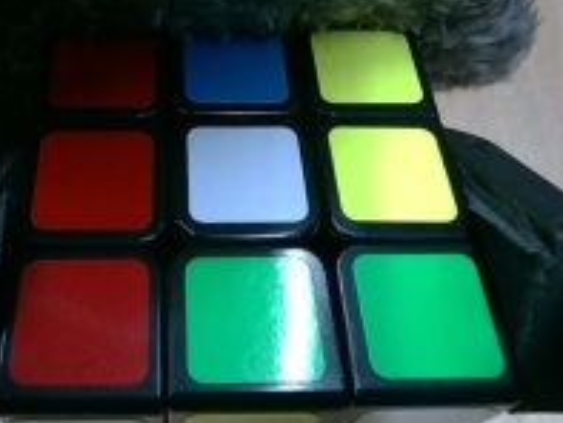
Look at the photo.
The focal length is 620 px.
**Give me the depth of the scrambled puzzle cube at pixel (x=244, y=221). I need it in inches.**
approx. 3.2 in

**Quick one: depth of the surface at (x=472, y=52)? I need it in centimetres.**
approx. 11.6 cm

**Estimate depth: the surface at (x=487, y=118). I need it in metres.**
approx. 0.206 m

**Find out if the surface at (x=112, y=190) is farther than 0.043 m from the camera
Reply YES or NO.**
YES

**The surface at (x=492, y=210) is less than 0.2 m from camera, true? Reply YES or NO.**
YES

